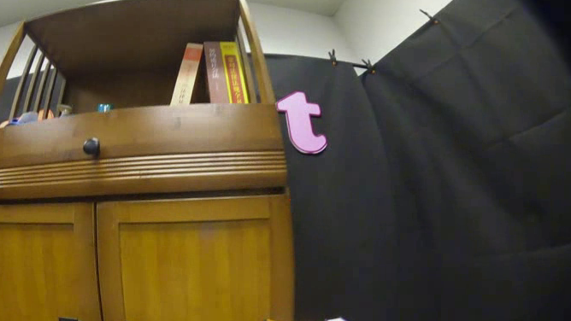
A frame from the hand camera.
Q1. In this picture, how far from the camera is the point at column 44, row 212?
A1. The camera is 28 centimeters from the point at column 44, row 212.

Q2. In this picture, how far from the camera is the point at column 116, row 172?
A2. The camera is 34 centimeters from the point at column 116, row 172.

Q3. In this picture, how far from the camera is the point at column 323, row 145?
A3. The camera is 113 centimeters from the point at column 323, row 145.

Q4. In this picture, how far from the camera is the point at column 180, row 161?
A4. The camera is 38 centimeters from the point at column 180, row 161.

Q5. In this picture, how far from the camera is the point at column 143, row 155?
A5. The camera is 36 centimeters from the point at column 143, row 155.

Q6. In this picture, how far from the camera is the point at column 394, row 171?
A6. The camera is 119 centimeters from the point at column 394, row 171.

